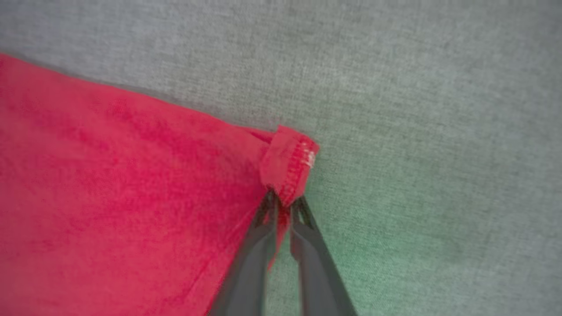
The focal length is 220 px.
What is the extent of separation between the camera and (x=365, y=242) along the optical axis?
0.099 metres

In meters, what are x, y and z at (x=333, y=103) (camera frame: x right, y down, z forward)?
(0.022, -0.023, 0.092)

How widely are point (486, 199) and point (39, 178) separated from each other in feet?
0.681

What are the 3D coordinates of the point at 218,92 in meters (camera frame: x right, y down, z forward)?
(-0.027, -0.028, 0.093)

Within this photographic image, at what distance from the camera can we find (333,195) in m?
0.097

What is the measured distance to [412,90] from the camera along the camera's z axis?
9.2 centimetres

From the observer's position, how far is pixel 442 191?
3.78 inches

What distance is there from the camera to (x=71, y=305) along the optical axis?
0.103 metres

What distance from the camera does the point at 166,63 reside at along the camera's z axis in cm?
9.2

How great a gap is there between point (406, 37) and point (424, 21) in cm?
1.1

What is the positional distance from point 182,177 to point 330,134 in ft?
0.218

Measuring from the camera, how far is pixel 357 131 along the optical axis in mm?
93

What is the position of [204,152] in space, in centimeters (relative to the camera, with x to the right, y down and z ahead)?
(-3.2, -0.2, 9.0)

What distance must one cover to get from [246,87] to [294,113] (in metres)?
0.023

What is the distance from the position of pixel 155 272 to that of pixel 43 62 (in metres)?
0.112

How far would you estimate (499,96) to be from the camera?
0.091 meters

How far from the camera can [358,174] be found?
3.76 inches

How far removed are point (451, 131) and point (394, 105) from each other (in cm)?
2.8
